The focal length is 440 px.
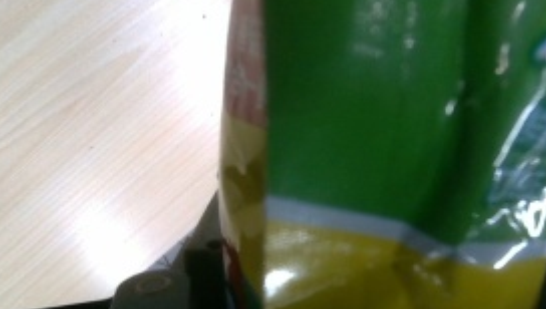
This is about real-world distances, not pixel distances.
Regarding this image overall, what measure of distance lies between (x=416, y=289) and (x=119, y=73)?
19.2 cm

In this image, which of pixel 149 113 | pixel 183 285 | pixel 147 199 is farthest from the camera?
pixel 147 199

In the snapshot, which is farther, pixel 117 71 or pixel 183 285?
pixel 117 71

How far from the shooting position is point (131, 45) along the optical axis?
210 millimetres

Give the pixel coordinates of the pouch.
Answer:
[404,181]

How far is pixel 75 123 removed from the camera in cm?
22.1

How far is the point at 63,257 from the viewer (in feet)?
0.97

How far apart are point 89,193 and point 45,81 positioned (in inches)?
3.62

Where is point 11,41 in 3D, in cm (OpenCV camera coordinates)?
(-9.7, -4.2, 17.2)

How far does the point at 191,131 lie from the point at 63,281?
14.3 centimetres

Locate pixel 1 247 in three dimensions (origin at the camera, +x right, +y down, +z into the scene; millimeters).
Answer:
(-149, 52, 248)

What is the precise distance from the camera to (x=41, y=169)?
0.746ft

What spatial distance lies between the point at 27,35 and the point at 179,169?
0.497 ft

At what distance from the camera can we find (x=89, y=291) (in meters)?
0.35

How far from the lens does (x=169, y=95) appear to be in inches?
9.96

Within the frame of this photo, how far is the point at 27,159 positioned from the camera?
0.712 ft

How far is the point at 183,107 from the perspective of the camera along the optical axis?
0.27m

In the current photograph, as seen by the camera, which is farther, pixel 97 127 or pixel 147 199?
pixel 147 199
